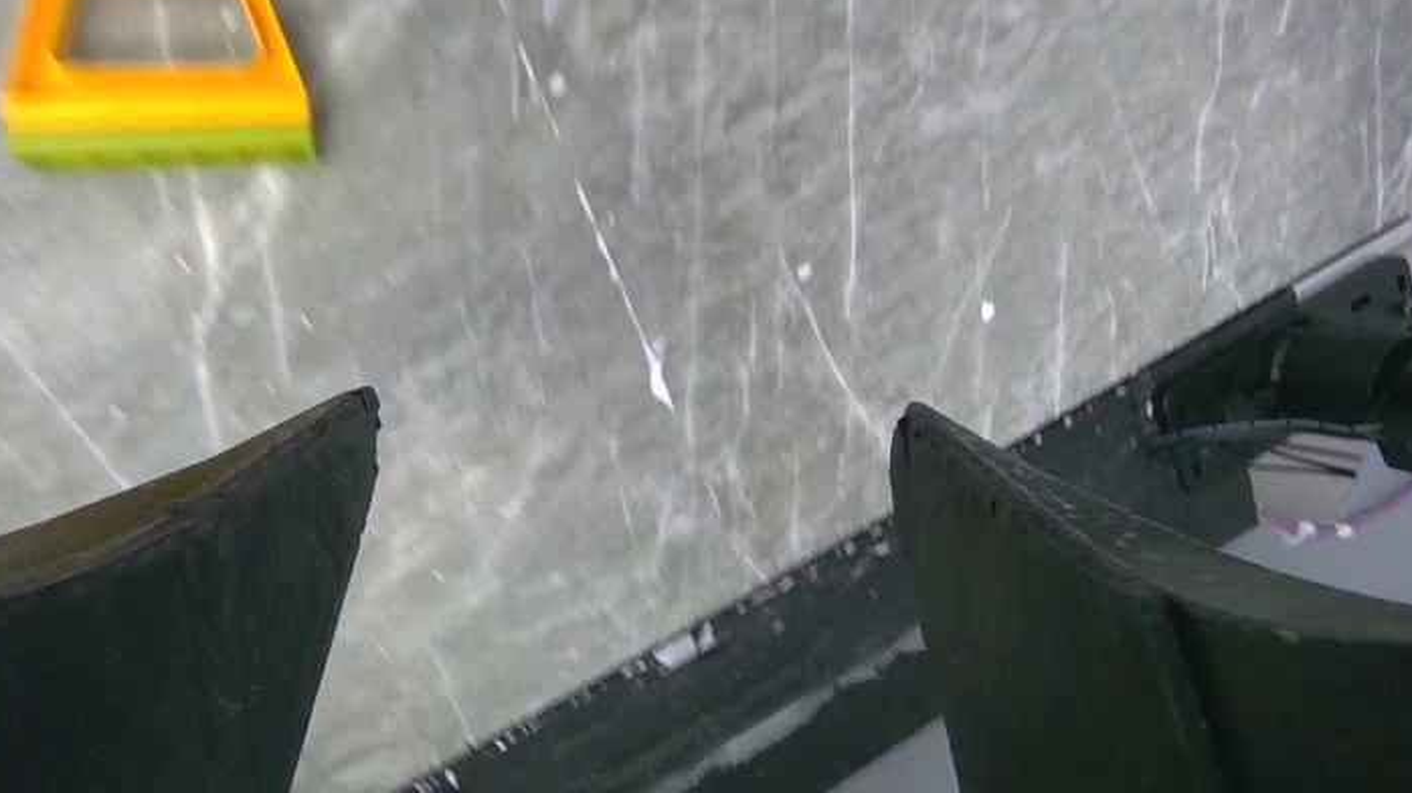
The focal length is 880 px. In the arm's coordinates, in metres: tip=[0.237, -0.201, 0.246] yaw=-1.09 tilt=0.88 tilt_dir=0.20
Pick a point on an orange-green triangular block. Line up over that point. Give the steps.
Orange-green triangular block: pixel (96, 114)
Going straight down, the gripper lands at: (479, 322)
Error right in the picture ~ -0.132 m
Error up in the picture ~ 0.075 m
Picture right, in the arm's axes = (cos(yaw), sin(yaw)) = (cos(-1.09), sin(-1.09)) = (0.462, -0.887)
Picture up, in the arm's axes = (-sin(yaw), cos(yaw)) = (0.887, 0.462)
Move = error right * picture right + error up * picture up = -0.132 * (0.462, -0.887) + 0.075 * (0.887, 0.462) = (0.006, 0.152) m
Goal = tip + move = (0.237, -0.201) + (0.006, 0.152) = (0.243, -0.049) m
Length of the move = sqrt(0.006**2 + 0.152**2) = 0.152 m
Lined up already (within 0.02 m)? 0.152 >= 0.02, so no
